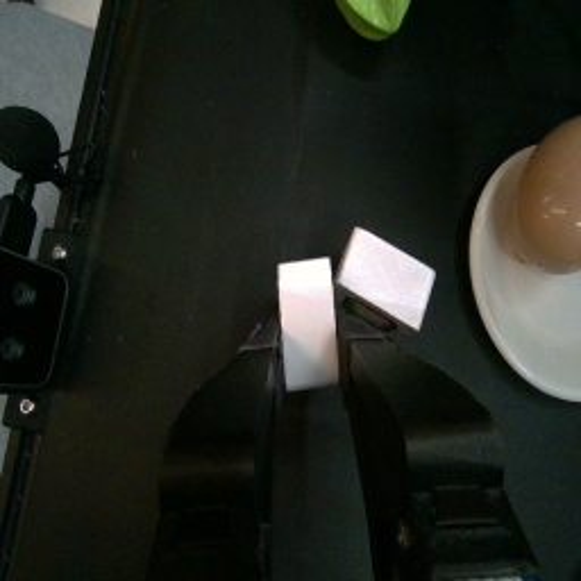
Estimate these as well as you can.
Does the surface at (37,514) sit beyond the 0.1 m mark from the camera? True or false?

true

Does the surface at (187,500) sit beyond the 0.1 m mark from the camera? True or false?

false

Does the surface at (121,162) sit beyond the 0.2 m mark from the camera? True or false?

true

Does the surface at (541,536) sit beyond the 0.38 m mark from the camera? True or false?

false

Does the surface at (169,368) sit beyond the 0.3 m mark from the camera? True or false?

false

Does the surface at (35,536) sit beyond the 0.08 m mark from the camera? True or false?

true

